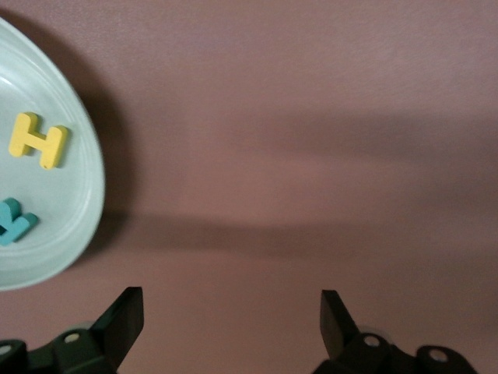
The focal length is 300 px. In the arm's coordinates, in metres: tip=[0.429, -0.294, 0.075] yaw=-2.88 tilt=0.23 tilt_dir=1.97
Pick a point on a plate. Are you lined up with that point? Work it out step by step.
Plate: pixel (78, 195)
Spot straight below the gripper: (234, 233)
Gap right in the picture ≈ -0.114 m
Gap up in the picture ≈ 0.039 m
Picture right, in the arm's axes = (cos(yaw), sin(yaw)) = (cos(-2.88), sin(-2.88)) = (-0.966, -0.259)
Picture up, in the arm's axes = (-sin(yaw), cos(yaw)) = (0.259, -0.966)
Move = gap right × picture right + gap up × picture up = -0.114 × (-0.966, -0.259) + 0.039 × (0.259, -0.966) = (0.120, -0.008) m
Target = tip + move = (0.429, -0.294) + (0.120, -0.008) = (0.549, -0.302) m
Length of the move = √(0.120² + (-0.008)²) = 0.120 m
Lined up (within 0.02 m)? 0.120 ≥ 0.02, so no
